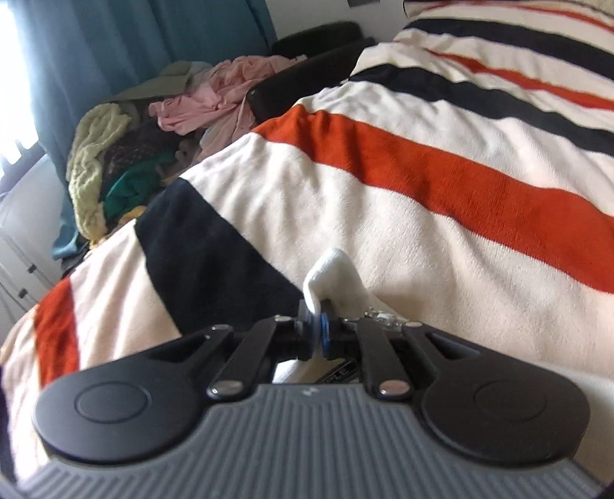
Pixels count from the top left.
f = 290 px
The camera sees the surface at (427,129) at a depth of 28 centimetres.
The camera sees the surface at (129,77) at a depth of 99 centimetres.
The camera sees the surface at (261,18) at a depth of 131 centimetres.
The camera sees the surface at (317,164) at a depth of 29 centimetres.
The camera sees the surface at (108,143) at a depth of 81 centimetres.
The camera sees the surface at (207,165) at a depth of 35 centimetres.
